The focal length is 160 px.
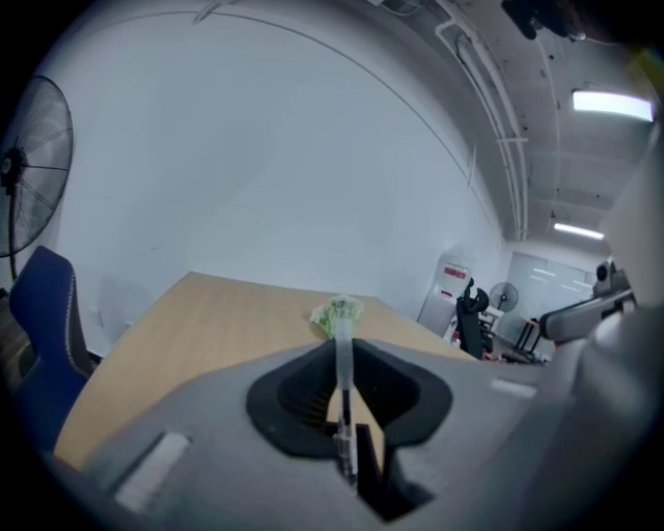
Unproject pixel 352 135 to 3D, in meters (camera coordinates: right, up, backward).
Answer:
(0.080, 0.681, -0.690)

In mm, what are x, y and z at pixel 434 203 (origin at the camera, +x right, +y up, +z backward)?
(771, 475, -1083)

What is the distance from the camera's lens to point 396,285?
3.489ft

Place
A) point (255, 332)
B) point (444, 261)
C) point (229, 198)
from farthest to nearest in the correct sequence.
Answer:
1. point (444, 261)
2. point (229, 198)
3. point (255, 332)

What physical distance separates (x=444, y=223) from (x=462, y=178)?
62.9 cm

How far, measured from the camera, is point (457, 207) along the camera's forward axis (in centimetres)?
126.4

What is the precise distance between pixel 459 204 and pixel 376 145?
1122mm

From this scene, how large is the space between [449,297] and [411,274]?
46.3 cm

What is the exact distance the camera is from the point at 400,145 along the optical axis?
837 millimetres

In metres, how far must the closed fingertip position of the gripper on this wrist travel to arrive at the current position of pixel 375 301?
0.818

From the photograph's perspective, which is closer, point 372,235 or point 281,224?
point 281,224

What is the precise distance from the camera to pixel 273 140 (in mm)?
545

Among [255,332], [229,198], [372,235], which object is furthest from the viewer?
[372,235]

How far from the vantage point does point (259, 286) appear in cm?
62.7

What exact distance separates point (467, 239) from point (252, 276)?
6.875 feet

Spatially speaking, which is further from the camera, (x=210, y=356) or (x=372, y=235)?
(x=372, y=235)

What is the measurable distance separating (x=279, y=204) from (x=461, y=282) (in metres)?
1.441

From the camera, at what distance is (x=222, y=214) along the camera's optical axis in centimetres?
53.2

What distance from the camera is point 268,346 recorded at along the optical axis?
317 mm

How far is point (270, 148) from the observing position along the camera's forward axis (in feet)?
1.804

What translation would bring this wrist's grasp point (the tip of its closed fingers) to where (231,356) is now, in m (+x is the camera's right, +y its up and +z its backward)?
(-0.219, -0.134, -0.141)

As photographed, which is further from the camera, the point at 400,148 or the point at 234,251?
the point at 400,148

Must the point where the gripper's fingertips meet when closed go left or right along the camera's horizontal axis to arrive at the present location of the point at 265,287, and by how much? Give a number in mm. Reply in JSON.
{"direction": "left", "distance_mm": 318}

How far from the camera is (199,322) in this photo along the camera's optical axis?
0.970ft

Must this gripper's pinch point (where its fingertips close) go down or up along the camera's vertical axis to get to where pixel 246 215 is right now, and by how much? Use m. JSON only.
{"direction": "up", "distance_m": 0.253}

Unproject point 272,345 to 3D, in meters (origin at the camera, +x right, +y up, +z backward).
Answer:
(-0.152, -0.194, -0.325)

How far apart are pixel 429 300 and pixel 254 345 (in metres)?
1.411
